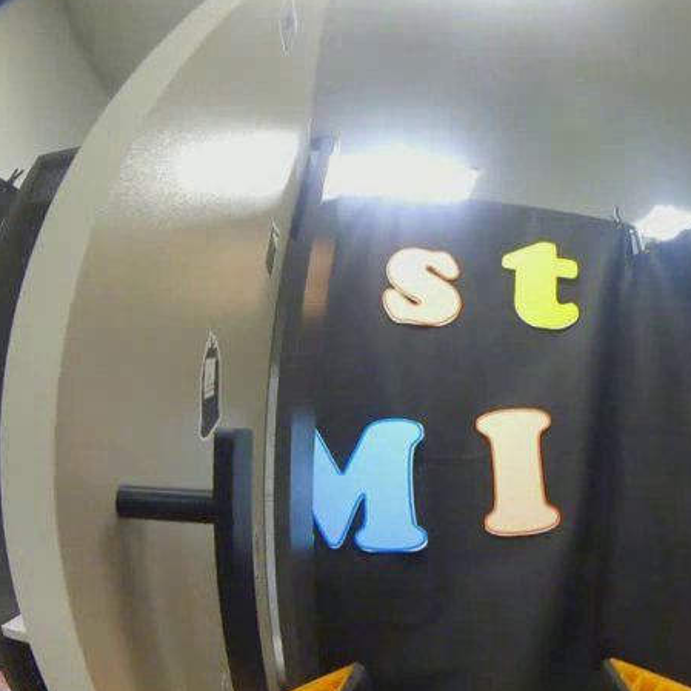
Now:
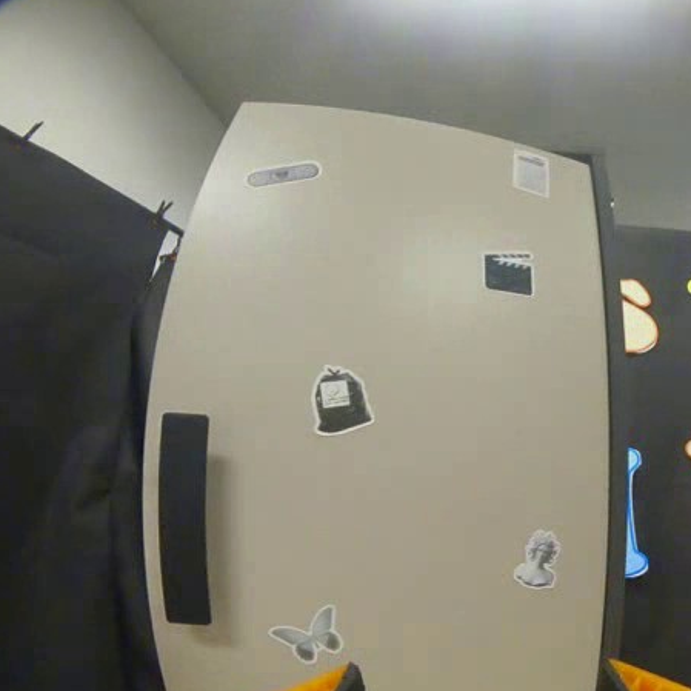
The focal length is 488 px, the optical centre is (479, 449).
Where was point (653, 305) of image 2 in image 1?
[460, 278]
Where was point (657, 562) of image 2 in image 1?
[435, 537]
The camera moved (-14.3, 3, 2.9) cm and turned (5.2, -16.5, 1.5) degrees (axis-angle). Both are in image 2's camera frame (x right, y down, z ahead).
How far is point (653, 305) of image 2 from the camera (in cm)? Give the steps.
In image 1: (460, 278)
Lens distortion: too large to triangulate
Estimated depth ≈ 98.2 cm
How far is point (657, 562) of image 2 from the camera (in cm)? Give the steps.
In image 1: (435, 537)
Lens distortion: too large to triangulate
Estimated depth ≈ 82.3 cm
